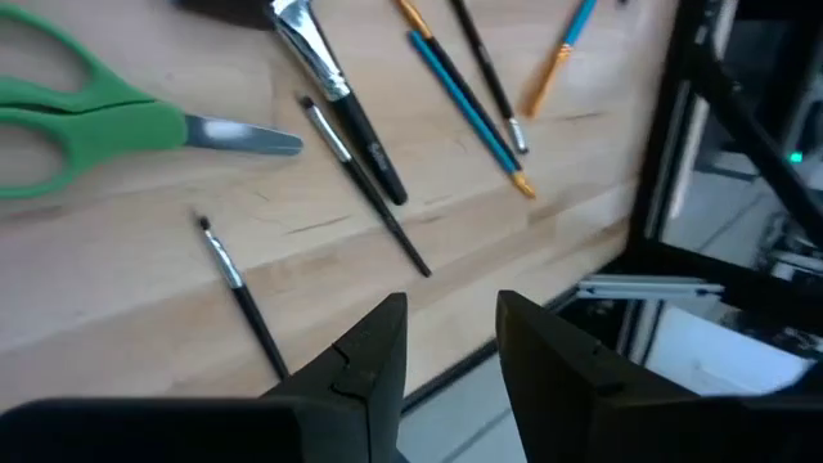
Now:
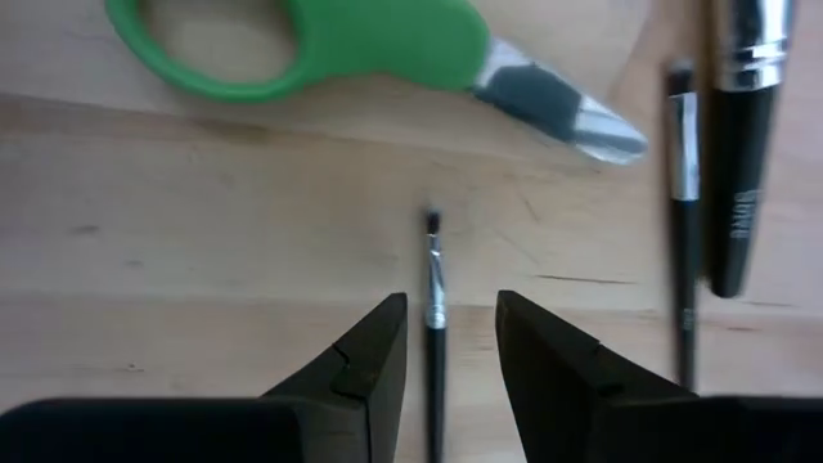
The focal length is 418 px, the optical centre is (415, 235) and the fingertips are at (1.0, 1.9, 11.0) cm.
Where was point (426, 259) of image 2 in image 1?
[210, 248]
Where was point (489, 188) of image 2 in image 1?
[228, 193]
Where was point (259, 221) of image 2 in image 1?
[82, 263]
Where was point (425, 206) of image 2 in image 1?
[193, 215]
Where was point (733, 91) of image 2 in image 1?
[334, 100]
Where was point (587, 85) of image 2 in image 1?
[255, 120]
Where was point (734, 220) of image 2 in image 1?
[377, 161]
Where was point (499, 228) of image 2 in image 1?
[248, 213]
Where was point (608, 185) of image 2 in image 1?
[302, 167]
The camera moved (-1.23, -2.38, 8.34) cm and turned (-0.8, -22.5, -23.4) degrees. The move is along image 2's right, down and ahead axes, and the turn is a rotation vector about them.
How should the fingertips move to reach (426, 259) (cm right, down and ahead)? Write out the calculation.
Same point in image 1: (210, 248)
Lens distortion: small
With the camera's turn undone = (210, 248) rotated by (0.8, 22.5, 23.4) degrees = (396, 198)
Shift in y = 198 - 259 = -61 px
Pixels from centre = 198 - 235 = -37 px
Depth = (focal length · move down - pixels from centre · move ahead) / shift = (418 · (-2.38) - (-37) · 8.34) / (-61) = (-994.84 - (-308.58)) / (-61) = -686.26 / (-61) = 11.3 cm
Right of the camera = (x - centre x) · depth / focal length = (426 - 415) · 11.3 / 418 = 0.3 cm
Down from the camera = (y - centre y) · depth / focal length = (259 - 235) · 11.3 / 418 = 0.6 cm
Offset = (right, down, depth) - fingertips = (0.3, 0.6, 11.3) - (1.0, 1.9, 11.0) = (-0.7, -1.3, 0.3) cm
Between the fingers? maybe
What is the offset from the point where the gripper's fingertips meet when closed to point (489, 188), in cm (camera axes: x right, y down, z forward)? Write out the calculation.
Same point in image 1: (228, 193)
Lens distortion: small
With the camera's turn undone = (228, 193) rotated by (0.8, 22.5, 23.4) degrees = (429, 157)
Shift in x = 429 - 489 = -60 px
Pixels from centre = 429 - 415 = 14 px
Depth = (focal length · move right - pixels from centre · move ahead) / shift = (418 · (-1.23) - 14 · 8.34) / (-60) = (-514.14 - 116.76) / (-60) = -630.9 / (-60) = 10.5 cm
Right of the camera = (x - centre x) · depth / focal length = (489 - 415) · 10.5 / 418 = 1.9 cm
Down from the camera = (y - centre y) · depth / focal length = (188 - 235) · 10.5 / 418 = -1.2 cm
Offset = (right, down, depth) - fingertips = (1.9, -1.2, 10.5) - (1.0, 1.9, 11.0) = (0.9, -3.1, -0.5) cm
Between the fingers? no
